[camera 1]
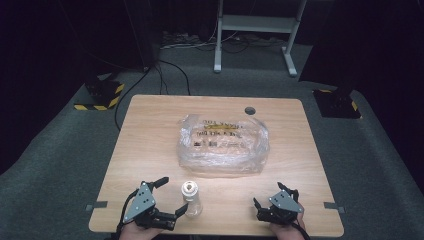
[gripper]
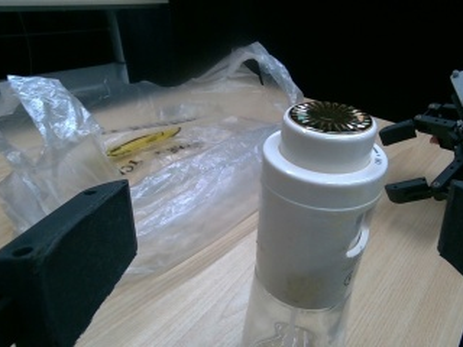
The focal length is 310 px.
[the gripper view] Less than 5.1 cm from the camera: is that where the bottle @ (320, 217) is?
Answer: no
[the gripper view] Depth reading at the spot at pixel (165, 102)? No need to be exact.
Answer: roughly 46 cm
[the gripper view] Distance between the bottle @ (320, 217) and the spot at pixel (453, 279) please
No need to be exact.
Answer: roughly 24 cm
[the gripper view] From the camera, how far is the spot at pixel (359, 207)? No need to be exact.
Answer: roughly 10 cm
